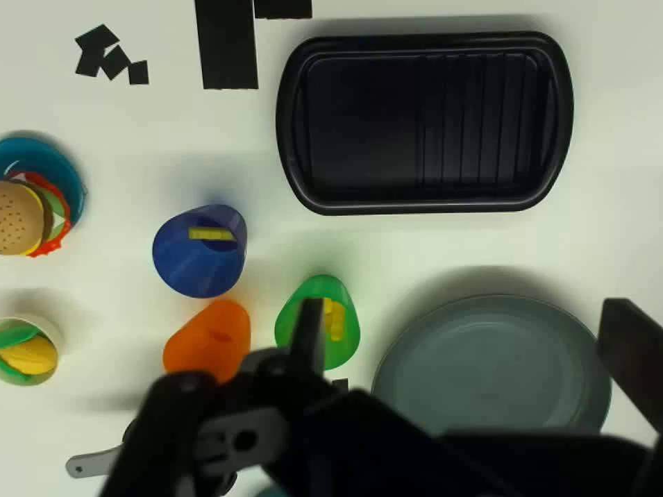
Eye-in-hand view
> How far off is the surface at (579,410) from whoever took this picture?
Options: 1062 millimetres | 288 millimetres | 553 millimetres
553 millimetres
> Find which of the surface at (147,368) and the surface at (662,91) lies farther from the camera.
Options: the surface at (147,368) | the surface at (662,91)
the surface at (147,368)
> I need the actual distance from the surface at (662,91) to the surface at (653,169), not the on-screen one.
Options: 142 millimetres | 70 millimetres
70 millimetres
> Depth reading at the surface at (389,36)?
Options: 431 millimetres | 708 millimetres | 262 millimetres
431 millimetres
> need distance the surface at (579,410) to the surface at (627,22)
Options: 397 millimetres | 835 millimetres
397 millimetres
